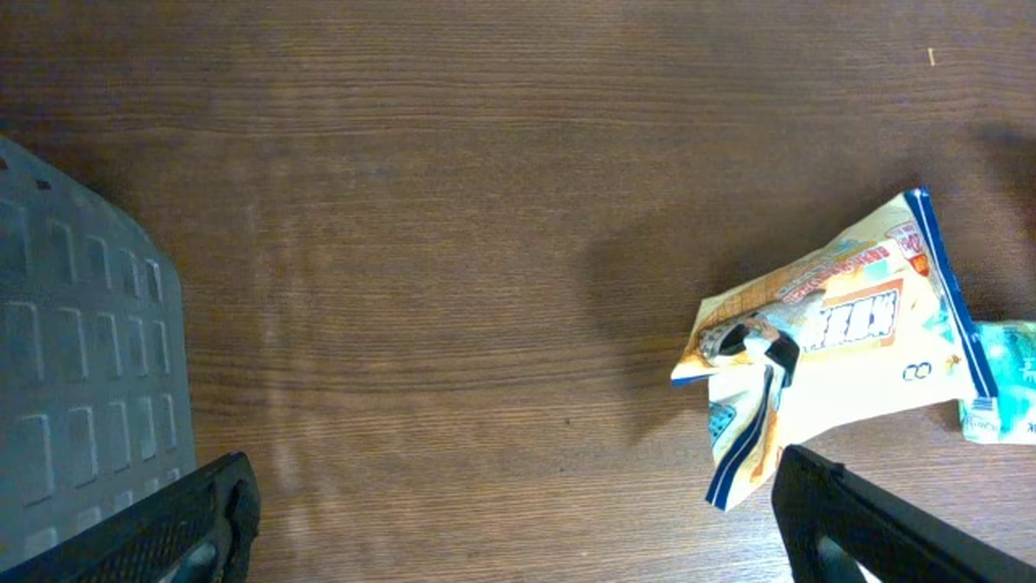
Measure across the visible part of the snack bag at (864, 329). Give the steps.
True span ≈ 16.9 cm
Opposite edges: (709, 395), (959, 290)
Span in pixels = √((959 - 709)² + (395 - 290)²) = 271 px
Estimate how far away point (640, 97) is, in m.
0.352
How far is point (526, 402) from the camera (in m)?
0.323
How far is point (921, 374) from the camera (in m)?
0.314
